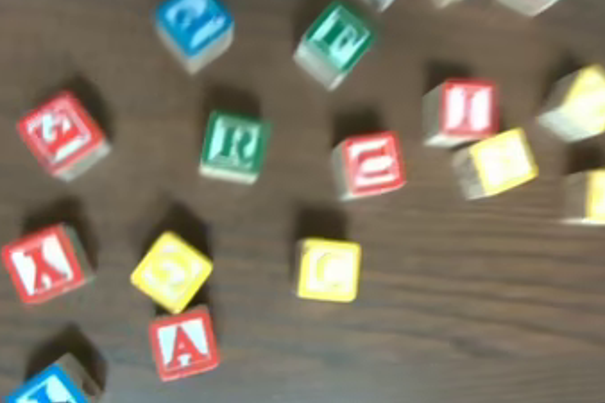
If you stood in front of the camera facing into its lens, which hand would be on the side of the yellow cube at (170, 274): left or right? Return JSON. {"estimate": "right"}
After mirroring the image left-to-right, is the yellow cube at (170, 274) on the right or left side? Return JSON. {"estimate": "right"}
